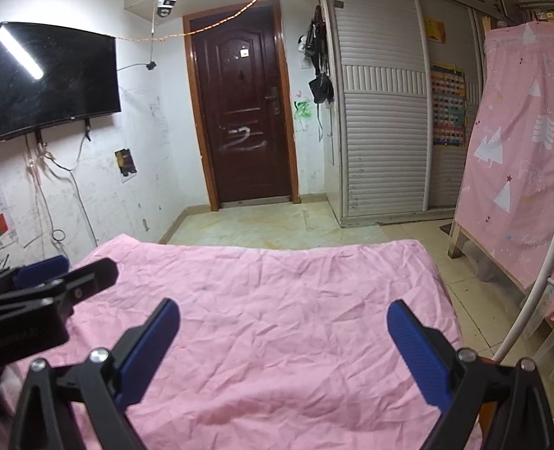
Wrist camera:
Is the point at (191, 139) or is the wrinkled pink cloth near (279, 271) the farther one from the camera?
the point at (191, 139)

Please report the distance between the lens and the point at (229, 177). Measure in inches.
97.2 inches

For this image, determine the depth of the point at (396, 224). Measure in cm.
190.2 centimeters

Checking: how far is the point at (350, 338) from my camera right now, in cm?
20.8 centimeters

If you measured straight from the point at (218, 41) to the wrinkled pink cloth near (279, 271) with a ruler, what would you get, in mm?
2431 millimeters

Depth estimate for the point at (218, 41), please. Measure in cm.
187.2 centimeters

